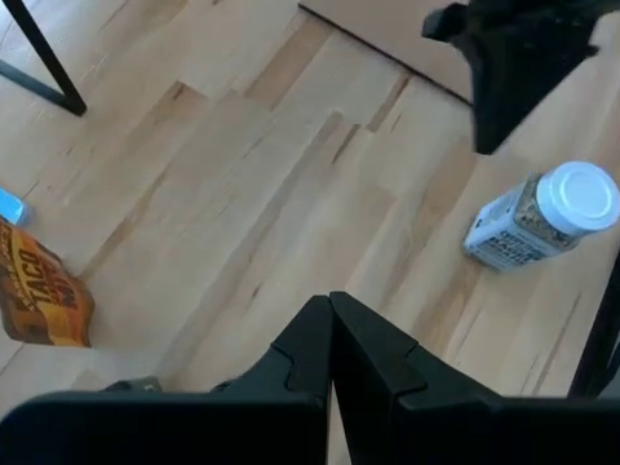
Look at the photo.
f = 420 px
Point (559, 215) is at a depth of 0.25 m.
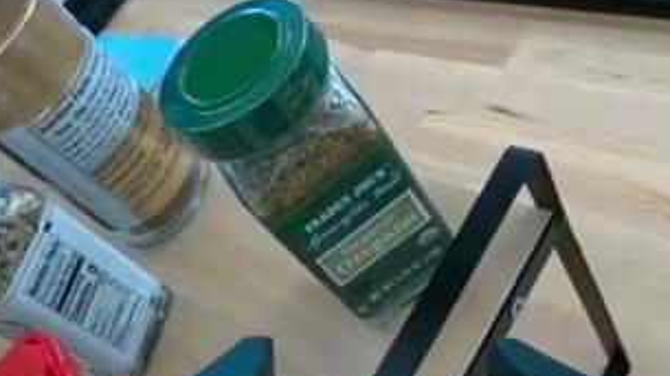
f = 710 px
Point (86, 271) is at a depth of 0.26 m.
